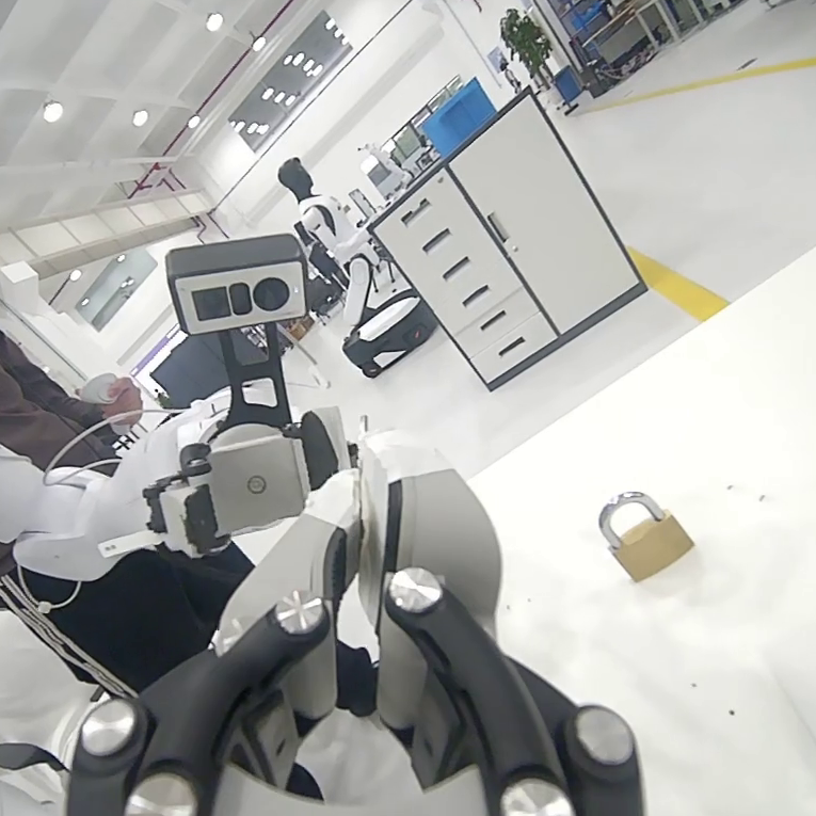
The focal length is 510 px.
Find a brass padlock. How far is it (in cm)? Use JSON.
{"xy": [653, 542], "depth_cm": 32.2}
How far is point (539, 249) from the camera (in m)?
1.827
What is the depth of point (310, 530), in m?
0.101
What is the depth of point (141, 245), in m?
5.506
